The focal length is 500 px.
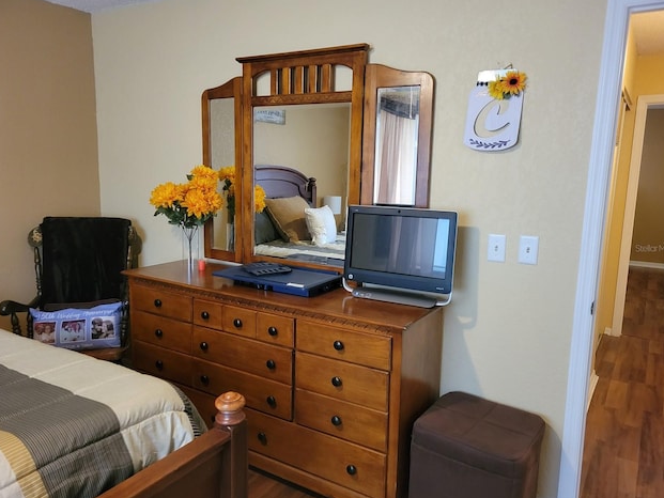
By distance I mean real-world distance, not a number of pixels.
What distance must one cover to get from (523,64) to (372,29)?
702mm

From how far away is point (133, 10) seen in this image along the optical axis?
3.05 m

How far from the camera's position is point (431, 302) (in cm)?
210

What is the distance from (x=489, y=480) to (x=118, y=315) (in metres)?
2.15

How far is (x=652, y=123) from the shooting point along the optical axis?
7.10 m

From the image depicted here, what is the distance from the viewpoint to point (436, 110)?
84.6 inches

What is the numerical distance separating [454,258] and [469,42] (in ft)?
2.95

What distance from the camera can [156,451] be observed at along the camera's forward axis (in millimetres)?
1437

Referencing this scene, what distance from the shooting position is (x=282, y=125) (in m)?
2.56

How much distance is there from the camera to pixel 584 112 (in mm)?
1873

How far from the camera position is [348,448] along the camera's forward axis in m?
2.02

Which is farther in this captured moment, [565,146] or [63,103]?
[63,103]

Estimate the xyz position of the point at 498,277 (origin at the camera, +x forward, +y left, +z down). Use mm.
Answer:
(2100, -708, 120)

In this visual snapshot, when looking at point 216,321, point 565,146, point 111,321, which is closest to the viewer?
point 565,146

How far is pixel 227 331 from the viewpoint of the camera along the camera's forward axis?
2.31 metres

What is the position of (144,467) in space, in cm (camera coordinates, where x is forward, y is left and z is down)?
(138, 52, 61)

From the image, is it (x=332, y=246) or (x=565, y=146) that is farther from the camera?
(x=332, y=246)

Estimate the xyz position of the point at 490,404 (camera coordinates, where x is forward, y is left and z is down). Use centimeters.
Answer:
(210, -67, 66)

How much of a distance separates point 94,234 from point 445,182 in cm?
222

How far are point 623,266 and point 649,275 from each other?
3.54 meters

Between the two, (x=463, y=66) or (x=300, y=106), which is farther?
(x=300, y=106)

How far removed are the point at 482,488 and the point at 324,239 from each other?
51.0 inches

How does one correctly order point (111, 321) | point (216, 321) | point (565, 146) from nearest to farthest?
point (565, 146)
point (216, 321)
point (111, 321)
